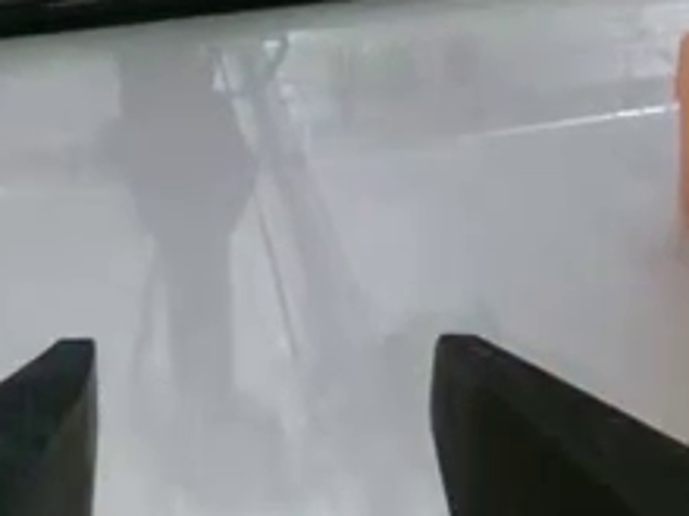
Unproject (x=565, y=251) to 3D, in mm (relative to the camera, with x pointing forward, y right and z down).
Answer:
(392, 79, -3)

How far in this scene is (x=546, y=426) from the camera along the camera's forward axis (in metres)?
0.086

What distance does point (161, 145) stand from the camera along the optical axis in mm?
463

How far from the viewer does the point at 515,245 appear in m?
0.396

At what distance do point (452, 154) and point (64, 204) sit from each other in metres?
0.171

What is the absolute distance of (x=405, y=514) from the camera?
11.21 inches

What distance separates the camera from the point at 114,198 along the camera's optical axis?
16.73 inches

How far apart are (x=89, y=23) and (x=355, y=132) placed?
215 millimetres

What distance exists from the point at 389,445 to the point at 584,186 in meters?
0.172

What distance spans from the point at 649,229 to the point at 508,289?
6.9 centimetres

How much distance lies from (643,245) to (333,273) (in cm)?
11.4

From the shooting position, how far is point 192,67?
54.0 cm

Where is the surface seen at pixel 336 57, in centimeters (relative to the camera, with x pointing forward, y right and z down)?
(54.8, -0.6, -10.8)

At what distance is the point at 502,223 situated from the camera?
409 mm

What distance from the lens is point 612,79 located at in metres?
0.518

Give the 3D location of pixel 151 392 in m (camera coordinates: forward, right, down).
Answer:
(0.323, -0.063, 0.043)

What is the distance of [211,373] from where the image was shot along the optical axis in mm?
331
